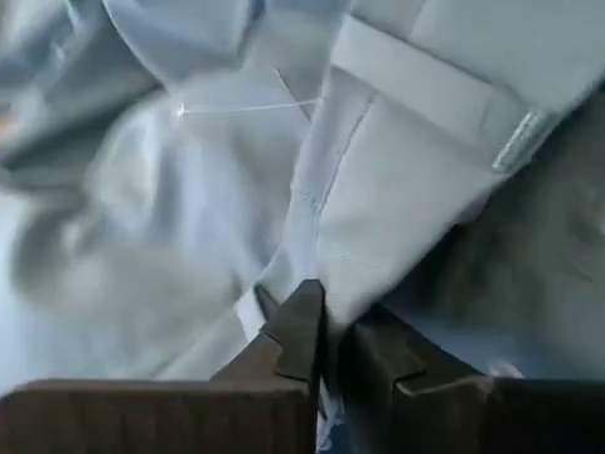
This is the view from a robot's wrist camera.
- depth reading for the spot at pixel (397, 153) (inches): 3.3
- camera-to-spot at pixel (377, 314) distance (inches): 3.2
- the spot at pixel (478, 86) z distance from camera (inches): 2.9
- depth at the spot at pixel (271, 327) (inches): 3.0
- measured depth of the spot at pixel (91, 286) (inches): 7.7
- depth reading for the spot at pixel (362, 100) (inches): 3.5
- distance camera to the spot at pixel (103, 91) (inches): 9.8
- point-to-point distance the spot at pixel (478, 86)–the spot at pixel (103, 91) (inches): 9.5
